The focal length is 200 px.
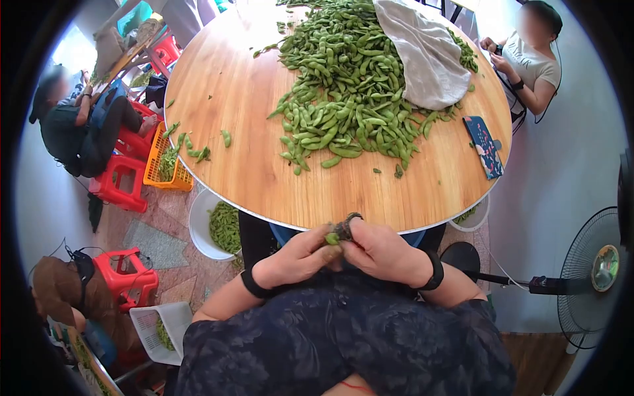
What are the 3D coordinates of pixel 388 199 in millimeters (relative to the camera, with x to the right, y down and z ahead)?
(113, -2, 346)

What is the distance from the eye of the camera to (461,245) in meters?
1.068

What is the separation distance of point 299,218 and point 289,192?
4.9cm

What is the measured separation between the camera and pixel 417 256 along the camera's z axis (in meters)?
0.251

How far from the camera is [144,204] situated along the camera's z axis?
1.071 metres

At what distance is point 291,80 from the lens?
15.51 inches

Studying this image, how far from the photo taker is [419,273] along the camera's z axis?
0.238 metres

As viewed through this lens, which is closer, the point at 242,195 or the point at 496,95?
the point at 242,195

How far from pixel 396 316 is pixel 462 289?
14.8 cm

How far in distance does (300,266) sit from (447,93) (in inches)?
18.75

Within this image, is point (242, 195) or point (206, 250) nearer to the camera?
point (242, 195)

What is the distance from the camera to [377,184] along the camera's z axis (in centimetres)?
35.0

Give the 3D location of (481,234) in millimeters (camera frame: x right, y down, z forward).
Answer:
(1070, 236, 1065)

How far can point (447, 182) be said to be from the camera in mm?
354

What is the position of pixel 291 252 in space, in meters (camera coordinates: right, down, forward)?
(-0.045, 0.071, 0.267)

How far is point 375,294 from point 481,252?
1.308 m

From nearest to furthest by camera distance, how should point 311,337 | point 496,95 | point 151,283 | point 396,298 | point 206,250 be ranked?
1. point 311,337
2. point 396,298
3. point 496,95
4. point 206,250
5. point 151,283

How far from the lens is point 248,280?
0.900 feet

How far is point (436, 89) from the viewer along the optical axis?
355 millimetres

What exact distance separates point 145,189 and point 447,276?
72.03 inches

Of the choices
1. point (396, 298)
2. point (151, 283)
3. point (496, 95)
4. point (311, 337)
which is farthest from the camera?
point (151, 283)

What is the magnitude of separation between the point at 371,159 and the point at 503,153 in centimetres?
40.5

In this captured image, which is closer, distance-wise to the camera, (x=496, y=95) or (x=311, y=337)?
(x=311, y=337)
